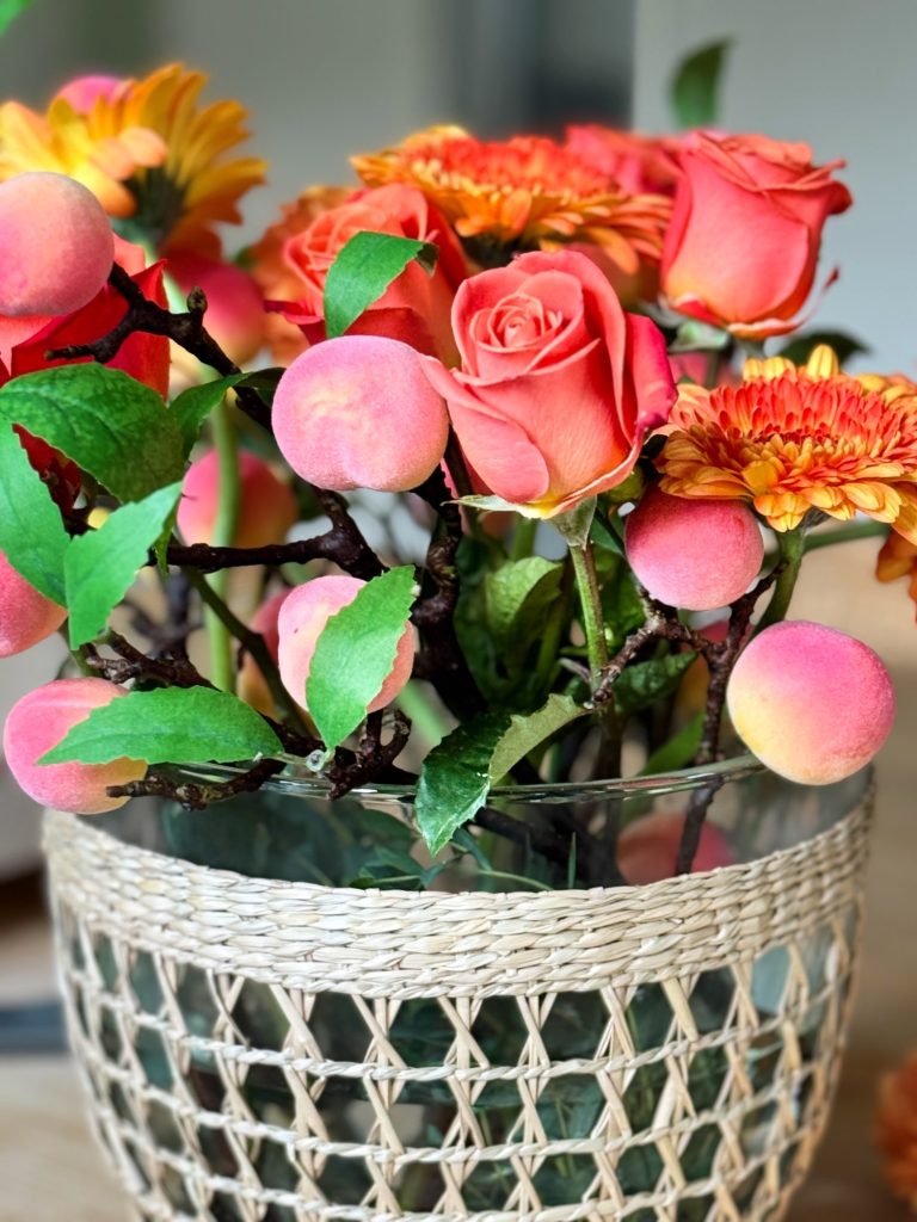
Of the pink peach at pixel (x=359, y=415) and the orange chrysanthemum at pixel (x=522, y=193), the one in front from the camera's view is the pink peach.
Relative to the camera, the woven straw band at pixel (x=449, y=926) sits at a depth of 495 millimetres.
Between the orange chrysanthemum at pixel (x=522, y=193) and the coral rose at pixel (x=552, y=380), the distance is 110 millimetres.
From the camera's viewpoint, the farther of the spot at (x=340, y=1025) and the coral rose at pixel (x=552, y=380) is the spot at (x=340, y=1025).
Looking through the camera, the spot at (x=834, y=390) is about 484 millimetres away.
